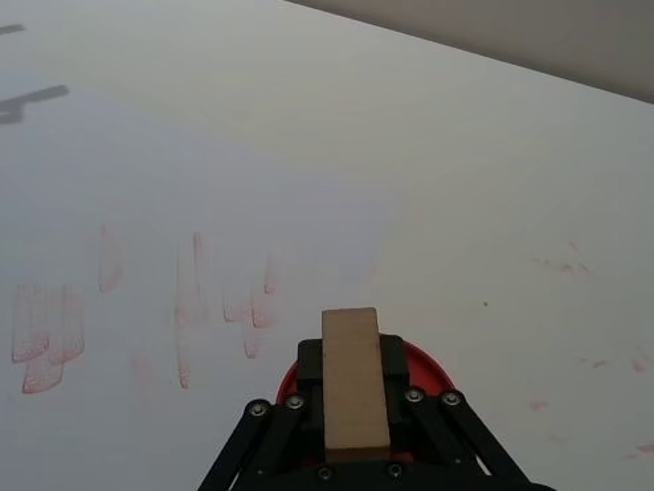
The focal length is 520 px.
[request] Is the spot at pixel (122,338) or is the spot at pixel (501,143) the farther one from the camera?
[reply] The spot at pixel (501,143)
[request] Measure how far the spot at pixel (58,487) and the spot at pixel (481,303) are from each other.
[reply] 16.6 centimetres
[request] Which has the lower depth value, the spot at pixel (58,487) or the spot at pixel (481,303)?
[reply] The spot at pixel (58,487)
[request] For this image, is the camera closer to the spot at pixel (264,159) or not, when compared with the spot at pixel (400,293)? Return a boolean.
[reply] False
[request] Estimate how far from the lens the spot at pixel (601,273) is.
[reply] 23.8 centimetres
